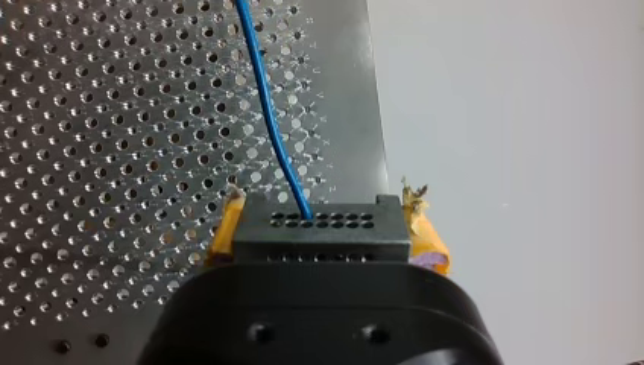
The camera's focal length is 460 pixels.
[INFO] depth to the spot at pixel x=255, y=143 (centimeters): 39.5
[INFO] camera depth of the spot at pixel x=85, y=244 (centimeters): 38.5
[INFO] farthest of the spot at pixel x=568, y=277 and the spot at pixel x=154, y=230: spot at pixel x=568, y=277
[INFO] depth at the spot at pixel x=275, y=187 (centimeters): 40.1
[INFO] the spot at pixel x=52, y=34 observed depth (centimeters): 36.8
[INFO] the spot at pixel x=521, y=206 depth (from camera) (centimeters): 44.5
